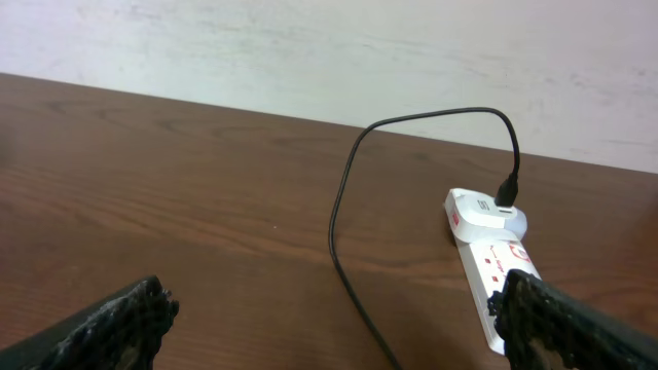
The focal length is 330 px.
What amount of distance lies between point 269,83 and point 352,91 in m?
0.148

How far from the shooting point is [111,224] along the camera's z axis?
342mm

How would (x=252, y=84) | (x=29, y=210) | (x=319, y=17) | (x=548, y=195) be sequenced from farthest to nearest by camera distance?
(x=252, y=84)
(x=319, y=17)
(x=548, y=195)
(x=29, y=210)

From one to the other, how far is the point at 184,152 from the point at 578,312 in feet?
1.603

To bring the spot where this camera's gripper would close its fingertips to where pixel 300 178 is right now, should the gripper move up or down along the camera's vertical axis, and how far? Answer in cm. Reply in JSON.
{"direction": "up", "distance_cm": 4.1}

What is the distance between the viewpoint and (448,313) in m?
0.289

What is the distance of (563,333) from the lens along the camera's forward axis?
0.067 metres

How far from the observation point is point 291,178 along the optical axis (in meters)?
0.447

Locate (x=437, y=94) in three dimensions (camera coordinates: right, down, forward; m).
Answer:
(0.190, -0.152, 0.568)

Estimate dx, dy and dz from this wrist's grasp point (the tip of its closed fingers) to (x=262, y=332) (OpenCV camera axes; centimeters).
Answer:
(-4.9, 8.1, 16.3)

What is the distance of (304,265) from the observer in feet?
1.045

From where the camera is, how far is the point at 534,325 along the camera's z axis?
2.91 inches

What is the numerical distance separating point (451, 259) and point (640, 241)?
27.9 cm

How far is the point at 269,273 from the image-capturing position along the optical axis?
306 mm

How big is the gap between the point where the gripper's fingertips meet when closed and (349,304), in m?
0.206

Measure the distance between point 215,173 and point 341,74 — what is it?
0.278 meters

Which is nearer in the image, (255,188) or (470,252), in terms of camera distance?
(470,252)

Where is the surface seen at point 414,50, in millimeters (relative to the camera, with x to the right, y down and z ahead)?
(143, -214, 537)

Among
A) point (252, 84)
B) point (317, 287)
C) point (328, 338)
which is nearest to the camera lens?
point (328, 338)

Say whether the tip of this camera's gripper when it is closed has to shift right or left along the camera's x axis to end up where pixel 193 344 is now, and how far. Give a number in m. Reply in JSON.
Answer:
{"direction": "left", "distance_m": 0.097}

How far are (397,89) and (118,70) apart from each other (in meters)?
0.518

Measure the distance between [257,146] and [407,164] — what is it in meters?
0.231

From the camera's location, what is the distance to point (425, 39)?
526mm

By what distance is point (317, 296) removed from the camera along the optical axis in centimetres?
29.0

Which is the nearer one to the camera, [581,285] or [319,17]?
[581,285]

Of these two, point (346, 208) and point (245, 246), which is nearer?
point (245, 246)

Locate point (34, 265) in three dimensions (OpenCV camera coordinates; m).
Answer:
(-0.256, 0.073, 0.291)
